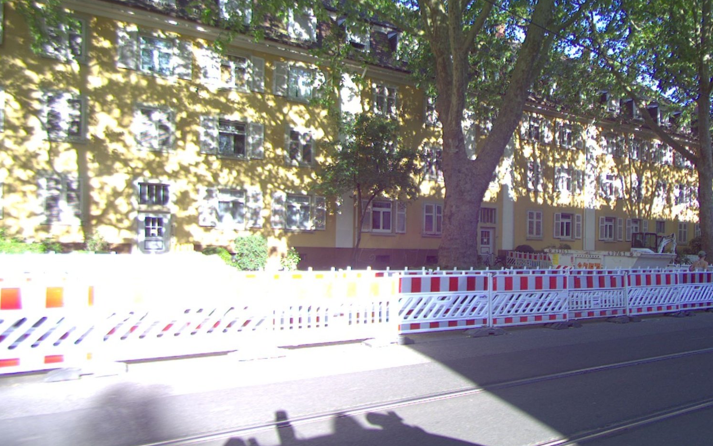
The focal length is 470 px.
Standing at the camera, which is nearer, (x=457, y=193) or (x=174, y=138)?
(x=457, y=193)

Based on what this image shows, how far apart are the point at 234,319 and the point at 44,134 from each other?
14636mm

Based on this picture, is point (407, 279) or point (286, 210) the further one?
point (286, 210)

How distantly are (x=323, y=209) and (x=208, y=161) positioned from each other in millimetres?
5451

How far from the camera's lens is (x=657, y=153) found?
3570 cm

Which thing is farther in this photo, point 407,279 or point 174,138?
point 174,138

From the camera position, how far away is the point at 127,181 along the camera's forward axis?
1977cm

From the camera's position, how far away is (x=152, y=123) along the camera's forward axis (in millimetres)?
20209

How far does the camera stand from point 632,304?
34.1ft

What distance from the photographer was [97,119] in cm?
1940

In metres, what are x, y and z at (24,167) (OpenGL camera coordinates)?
(-11.91, 1.87, -18.41)

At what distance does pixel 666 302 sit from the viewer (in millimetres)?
10964

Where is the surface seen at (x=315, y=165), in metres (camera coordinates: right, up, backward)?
(-1.91, 2.62, -23.07)

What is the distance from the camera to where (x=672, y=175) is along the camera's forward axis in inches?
1412

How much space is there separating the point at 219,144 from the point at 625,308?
56.8ft

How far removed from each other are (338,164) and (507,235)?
1273 centimetres

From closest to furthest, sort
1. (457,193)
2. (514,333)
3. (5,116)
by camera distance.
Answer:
(514,333)
(457,193)
(5,116)

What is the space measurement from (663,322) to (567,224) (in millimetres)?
23471

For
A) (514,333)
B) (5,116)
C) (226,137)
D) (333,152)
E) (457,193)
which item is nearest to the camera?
(514,333)

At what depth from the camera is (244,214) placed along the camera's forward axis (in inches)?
850

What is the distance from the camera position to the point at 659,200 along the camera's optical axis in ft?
115

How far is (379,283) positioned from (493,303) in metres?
3.91

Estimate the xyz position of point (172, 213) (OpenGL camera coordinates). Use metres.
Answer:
(-7.55, 0.35, -20.41)
